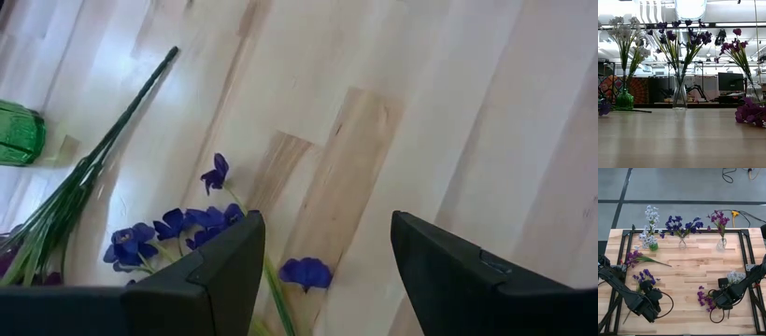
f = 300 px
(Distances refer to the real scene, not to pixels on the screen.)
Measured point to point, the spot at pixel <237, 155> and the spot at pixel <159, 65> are 5 in apart.
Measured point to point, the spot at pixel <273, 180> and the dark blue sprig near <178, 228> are 3 in apart.
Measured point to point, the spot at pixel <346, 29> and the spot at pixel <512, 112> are 5 in apart.
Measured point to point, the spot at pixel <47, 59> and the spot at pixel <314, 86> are 12 in apart.
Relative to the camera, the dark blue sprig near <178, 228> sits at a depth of 9 in.
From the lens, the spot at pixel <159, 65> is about 11 in away.
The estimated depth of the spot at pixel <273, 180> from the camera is 9 in.
